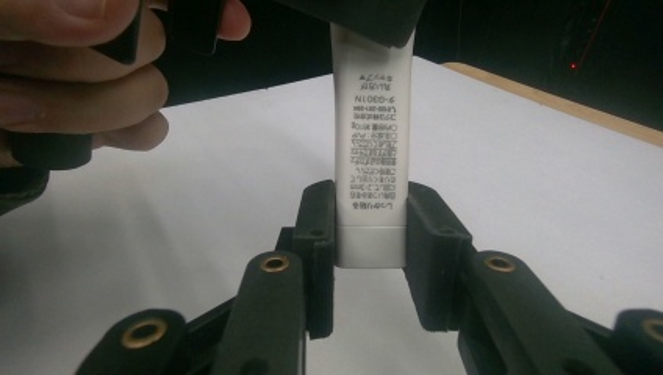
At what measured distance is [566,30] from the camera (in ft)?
5.403

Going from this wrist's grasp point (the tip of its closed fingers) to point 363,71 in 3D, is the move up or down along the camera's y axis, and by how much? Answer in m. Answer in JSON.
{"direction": "up", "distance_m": 0.034}

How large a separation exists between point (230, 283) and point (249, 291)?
0.133 metres

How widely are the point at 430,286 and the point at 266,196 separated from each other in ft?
0.585

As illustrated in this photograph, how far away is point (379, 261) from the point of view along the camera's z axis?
8.4cm

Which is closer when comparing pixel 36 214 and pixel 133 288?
pixel 133 288

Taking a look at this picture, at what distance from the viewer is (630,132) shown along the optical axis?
0.380 m

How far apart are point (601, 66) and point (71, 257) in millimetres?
2071

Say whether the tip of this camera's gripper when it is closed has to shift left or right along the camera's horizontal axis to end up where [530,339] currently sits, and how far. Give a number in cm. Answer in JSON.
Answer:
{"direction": "right", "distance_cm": 2.0}

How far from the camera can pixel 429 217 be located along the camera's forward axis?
0.246 feet

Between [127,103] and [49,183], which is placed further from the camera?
[49,183]

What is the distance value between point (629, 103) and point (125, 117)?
6.480 ft

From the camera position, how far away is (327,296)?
6.8 cm

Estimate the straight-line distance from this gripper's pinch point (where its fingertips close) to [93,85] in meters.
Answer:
0.100

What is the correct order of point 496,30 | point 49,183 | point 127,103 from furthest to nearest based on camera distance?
1. point 496,30
2. point 49,183
3. point 127,103

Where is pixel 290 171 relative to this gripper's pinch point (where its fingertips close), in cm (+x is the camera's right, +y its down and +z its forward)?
(-4.1, -1.9, 15.0)

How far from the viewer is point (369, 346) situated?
156 millimetres

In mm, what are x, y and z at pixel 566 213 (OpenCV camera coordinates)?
(164, 18, 236)

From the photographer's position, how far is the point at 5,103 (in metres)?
0.104

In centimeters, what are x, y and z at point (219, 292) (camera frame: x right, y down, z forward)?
(-5.8, 5.4, 17.4)

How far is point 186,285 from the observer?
0.581ft

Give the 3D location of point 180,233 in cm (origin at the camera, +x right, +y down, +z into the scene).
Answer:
(-9.2, 2.8, 20.6)

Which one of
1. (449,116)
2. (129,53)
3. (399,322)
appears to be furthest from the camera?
(449,116)

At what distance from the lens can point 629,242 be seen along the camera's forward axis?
214mm

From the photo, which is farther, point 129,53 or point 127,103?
point 127,103

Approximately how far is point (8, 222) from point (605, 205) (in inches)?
15.65
